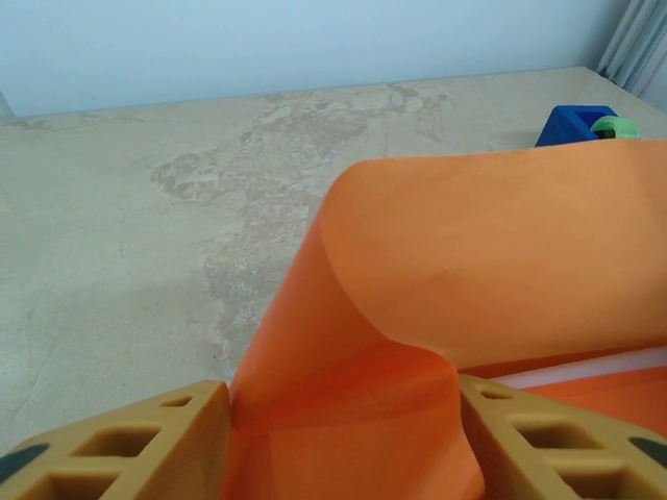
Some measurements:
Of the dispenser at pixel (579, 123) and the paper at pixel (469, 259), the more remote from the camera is the dispenser.
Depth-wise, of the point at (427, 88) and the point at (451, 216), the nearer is the point at (451, 216).
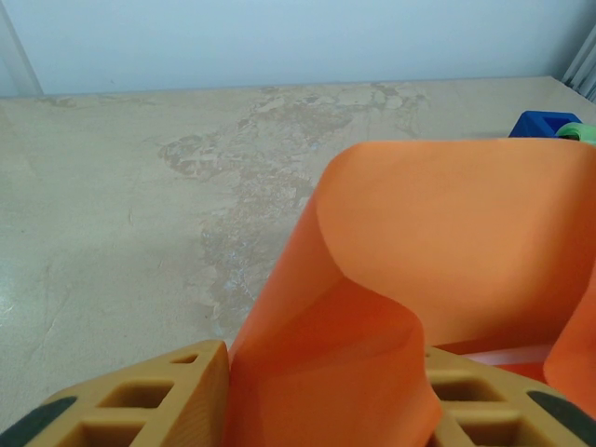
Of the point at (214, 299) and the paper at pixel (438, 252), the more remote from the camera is the point at (214, 299).
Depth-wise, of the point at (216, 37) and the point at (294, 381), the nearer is the point at (294, 381).
